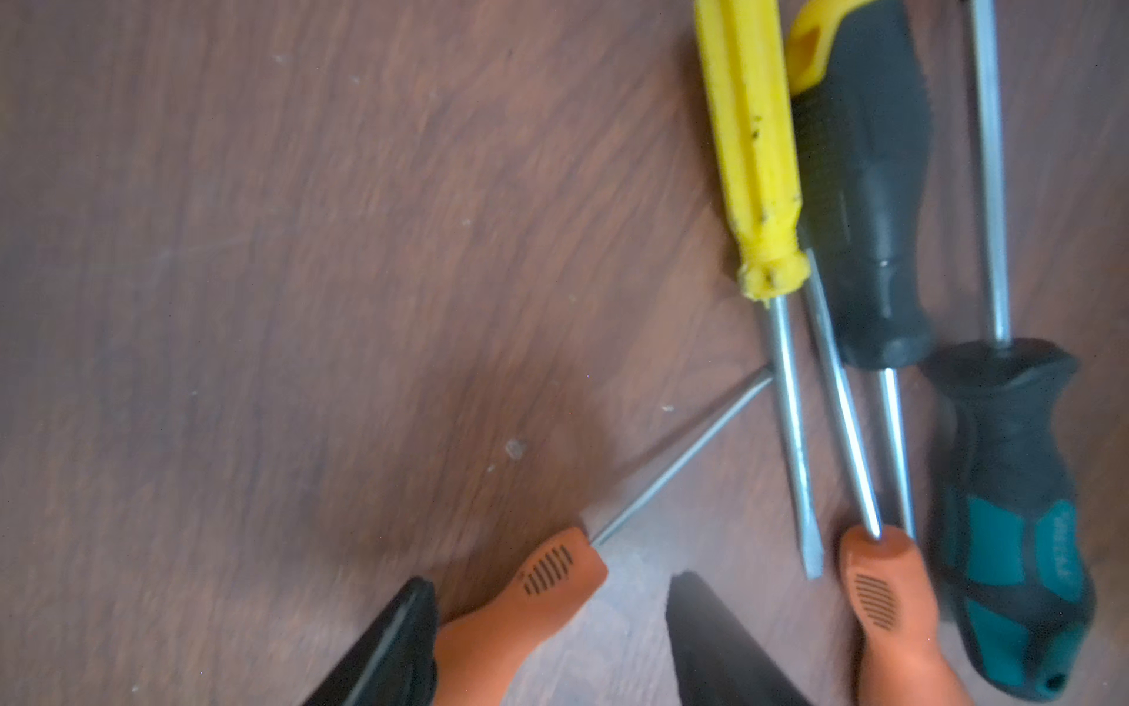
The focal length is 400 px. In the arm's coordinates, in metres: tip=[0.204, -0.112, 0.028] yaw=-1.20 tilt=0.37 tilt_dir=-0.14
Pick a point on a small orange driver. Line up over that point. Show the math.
Small orange driver: at (488, 639)
Spot straight below the gripper: (550, 560)
Gap right in the image ≈ -0.017 m
Gap up in the image ≈ -0.016 m
Image right, in the arm's axes = (cos(yaw), sin(yaw)) = (cos(-1.20), sin(-1.20)) = (0.362, -0.932)
Image up, in the arm's axes = (-sin(yaw), cos(yaw)) = (0.932, 0.362)
Move = gap right × image right + gap up × image up = -0.017 × (0.362, -0.932) + (-0.016) × (0.932, 0.362) = (-0.021, 0.010) m
Goal = tip + move = (0.204, -0.112) + (-0.021, 0.010) = (0.183, -0.102) m
Distance to move = √((-0.021)² + 0.010²) = 0.023 m
Already lined up (within 0.02 m)? 0.023 ≥ 0.02, so no
